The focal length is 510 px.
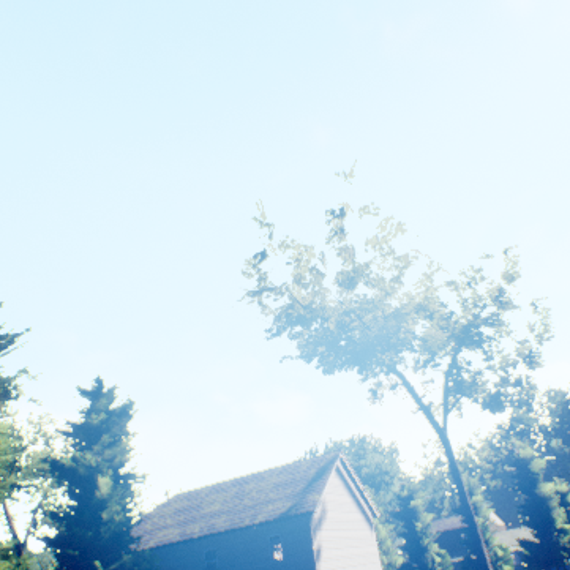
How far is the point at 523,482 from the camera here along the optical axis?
40.2m

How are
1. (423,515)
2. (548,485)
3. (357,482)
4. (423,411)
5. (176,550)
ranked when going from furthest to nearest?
(423,515), (548,485), (357,482), (176,550), (423,411)

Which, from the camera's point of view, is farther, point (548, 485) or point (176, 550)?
point (548, 485)

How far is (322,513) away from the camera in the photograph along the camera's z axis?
101 ft

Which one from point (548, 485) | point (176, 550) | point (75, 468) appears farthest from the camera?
point (548, 485)

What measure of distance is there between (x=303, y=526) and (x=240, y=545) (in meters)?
4.75

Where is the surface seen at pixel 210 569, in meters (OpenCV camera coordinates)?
(-5.22, 20.57, 34.42)

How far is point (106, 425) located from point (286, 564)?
47.5 ft

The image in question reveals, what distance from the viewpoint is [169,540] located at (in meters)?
33.7

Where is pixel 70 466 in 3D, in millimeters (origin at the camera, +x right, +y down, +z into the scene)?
(-8892, 7819, 21220)

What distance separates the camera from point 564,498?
180ft

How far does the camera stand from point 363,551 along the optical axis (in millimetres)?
33596

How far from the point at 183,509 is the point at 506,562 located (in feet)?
88.4

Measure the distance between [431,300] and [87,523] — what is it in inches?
867

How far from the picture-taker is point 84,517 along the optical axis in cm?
2038

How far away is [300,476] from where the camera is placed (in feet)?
112

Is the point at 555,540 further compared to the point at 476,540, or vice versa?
the point at 555,540

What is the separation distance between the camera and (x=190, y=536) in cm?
3298

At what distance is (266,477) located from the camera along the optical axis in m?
36.4

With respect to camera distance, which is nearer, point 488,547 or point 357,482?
point 357,482

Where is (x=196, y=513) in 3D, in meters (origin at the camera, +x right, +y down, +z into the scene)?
(-6.37, 17.08, 35.88)

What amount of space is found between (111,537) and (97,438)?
445 cm

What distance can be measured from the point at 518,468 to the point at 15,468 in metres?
40.0
